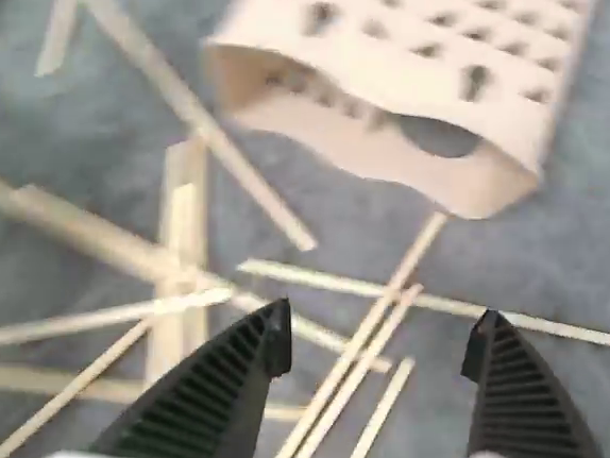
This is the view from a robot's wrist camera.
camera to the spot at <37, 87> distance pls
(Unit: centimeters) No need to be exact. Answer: Around 27 centimeters.
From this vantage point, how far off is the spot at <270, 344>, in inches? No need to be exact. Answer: Around 5 inches.
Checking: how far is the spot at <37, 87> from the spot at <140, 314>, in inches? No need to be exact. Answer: Around 5 inches.
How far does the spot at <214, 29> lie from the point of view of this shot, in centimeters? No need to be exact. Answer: Around 28 centimeters.
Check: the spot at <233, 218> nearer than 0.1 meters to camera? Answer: No.
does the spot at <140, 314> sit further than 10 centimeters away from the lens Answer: Yes.
